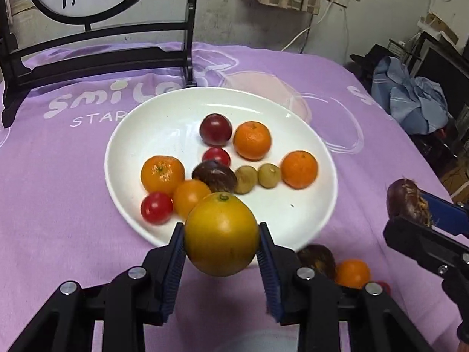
### Thinking about the yellow-orange fruit @ (221,234), would the white plate @ (163,113) need to go farther away from the camera or closer to the camera to end up in the same spot?
closer

### Would a finger opening of 6 cm be wide enough for the yellow-orange fruit @ (221,234)? (Y/N)
Y

### In the image, does the white plate @ (163,113) appear up or down from the yellow-orange fruit @ (221,234)?
up

### Right or left? Which way must the white plate @ (163,113) be moved for it to appear horizontally centred in the photo?
right

